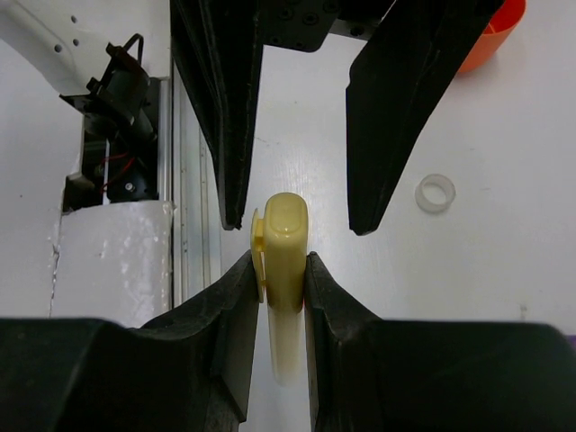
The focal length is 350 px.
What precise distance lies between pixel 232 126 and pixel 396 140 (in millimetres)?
54

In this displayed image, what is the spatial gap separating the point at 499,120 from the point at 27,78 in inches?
29.22

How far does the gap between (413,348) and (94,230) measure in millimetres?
521

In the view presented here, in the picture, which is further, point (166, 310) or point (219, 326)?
point (166, 310)

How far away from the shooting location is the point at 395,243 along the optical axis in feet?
1.57

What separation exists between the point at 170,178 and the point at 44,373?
0.51 meters

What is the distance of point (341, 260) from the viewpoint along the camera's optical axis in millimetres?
471

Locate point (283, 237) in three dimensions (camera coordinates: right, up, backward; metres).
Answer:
(-0.004, -0.008, -0.115)

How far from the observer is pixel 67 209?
1.596 ft

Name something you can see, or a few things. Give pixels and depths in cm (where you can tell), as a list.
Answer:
- white table [504, 252]: 47.8 cm
- pale yellow stick [283, 243]: 11.6 cm
- small white tape ring [436, 193]

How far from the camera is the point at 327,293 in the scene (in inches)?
3.79

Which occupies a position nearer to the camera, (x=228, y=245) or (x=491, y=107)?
(x=228, y=245)

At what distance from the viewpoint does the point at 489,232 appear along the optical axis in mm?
486

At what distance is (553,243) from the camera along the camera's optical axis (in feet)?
1.58

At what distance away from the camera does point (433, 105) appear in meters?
0.11

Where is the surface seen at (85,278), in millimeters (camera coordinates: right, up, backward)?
(-272, -84, -453)

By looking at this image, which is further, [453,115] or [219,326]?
[453,115]

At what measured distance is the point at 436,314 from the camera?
451mm
